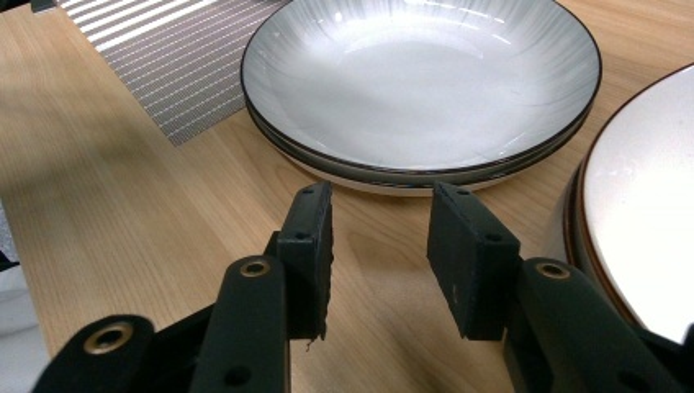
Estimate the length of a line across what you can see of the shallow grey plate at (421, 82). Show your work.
True size ≈ 15.3 cm
Opposite edges: (246, 98), (593, 98)
Apparent size = 593 − 246 = 347 px
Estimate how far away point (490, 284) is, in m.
0.074
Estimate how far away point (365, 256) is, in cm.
15.8
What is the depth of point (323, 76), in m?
0.217
